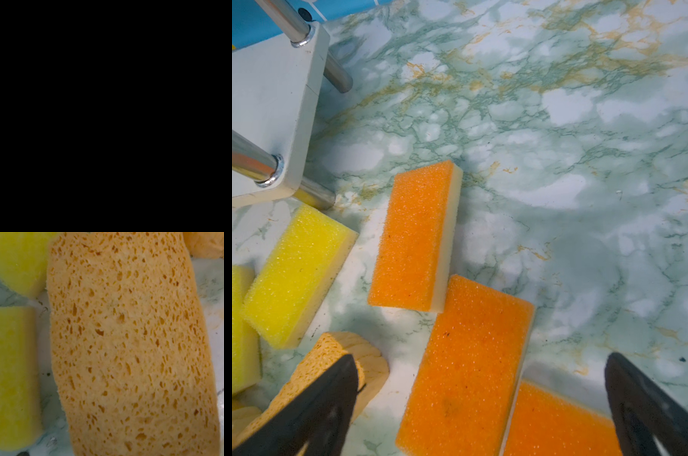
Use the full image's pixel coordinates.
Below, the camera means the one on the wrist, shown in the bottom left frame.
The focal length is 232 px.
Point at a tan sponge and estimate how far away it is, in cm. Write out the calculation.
Location: (130, 353)
Endpoints: (52, 364), (206, 328)
Size in pixels = √((206 - 52)² + (364 - 328)²) = 158 px
True size ≈ 6.9 cm
Depth = focal length · true size / size in pixels = 232 · 6.9 / 158 = 10.1 cm
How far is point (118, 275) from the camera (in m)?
0.104
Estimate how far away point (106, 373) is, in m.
0.103
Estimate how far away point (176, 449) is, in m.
0.102
